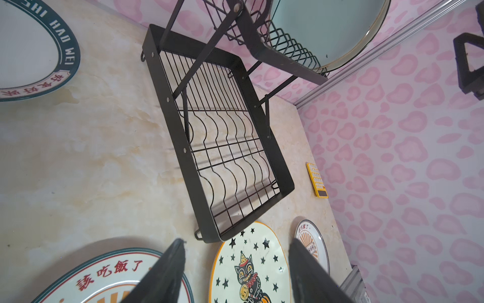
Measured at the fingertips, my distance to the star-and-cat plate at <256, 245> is 32.9 cm.
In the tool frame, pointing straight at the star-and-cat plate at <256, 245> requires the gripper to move down.
